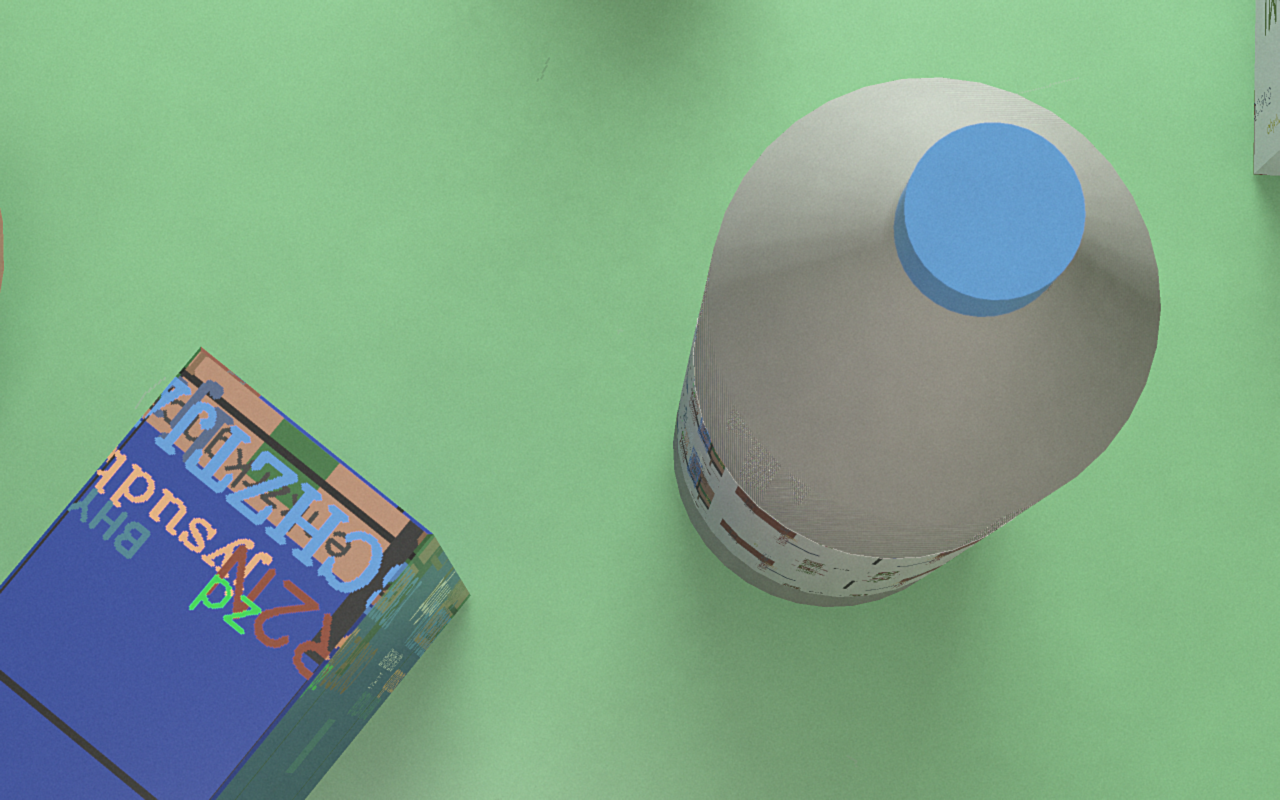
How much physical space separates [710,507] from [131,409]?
178mm

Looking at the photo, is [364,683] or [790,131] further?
[364,683]

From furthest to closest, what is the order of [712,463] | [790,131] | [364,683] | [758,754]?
[758,754] → [364,683] → [712,463] → [790,131]

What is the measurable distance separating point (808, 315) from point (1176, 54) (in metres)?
0.316

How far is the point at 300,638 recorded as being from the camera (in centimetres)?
56.3

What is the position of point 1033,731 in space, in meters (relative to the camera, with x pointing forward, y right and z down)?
(0.741, 0.108, 0.091)

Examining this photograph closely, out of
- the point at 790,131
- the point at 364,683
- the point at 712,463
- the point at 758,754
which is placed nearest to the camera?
the point at 790,131

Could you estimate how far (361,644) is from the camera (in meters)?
0.594

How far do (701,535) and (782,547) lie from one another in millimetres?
114

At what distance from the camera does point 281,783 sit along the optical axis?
0.650 metres

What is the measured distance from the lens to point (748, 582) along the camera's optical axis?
0.743m

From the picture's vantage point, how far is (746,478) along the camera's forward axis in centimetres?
57.5

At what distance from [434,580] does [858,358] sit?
0.181 m

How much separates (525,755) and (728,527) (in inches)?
4.29

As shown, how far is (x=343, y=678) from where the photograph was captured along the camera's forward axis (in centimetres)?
60.9

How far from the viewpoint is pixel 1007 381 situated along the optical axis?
480mm

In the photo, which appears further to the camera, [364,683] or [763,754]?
[763,754]

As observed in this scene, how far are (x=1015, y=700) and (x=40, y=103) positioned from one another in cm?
32.1

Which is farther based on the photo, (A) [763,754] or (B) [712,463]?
(A) [763,754]

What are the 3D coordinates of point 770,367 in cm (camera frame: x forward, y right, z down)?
(50.5, 2.5, -0.6)

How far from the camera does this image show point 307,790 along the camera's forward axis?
0.722 meters

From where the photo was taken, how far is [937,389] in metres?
0.481

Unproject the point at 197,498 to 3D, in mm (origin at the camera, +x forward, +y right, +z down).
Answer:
(567, -93, 21)
